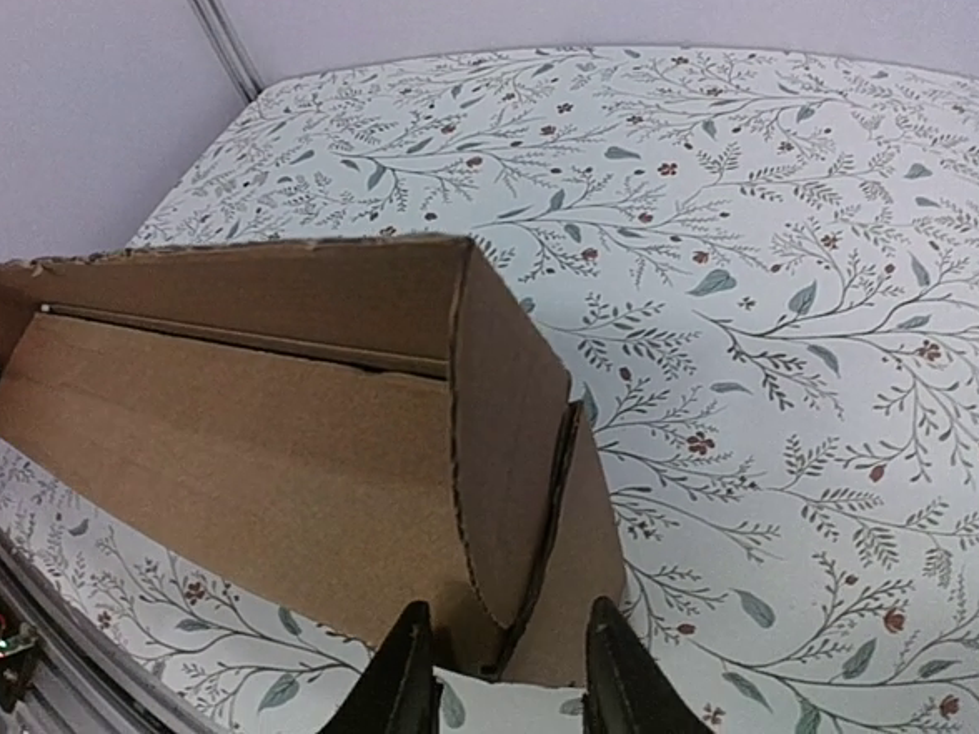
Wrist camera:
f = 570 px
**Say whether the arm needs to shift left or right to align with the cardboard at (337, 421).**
Left

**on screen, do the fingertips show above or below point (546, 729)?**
Above

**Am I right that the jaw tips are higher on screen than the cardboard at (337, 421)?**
No

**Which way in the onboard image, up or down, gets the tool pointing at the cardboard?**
Up

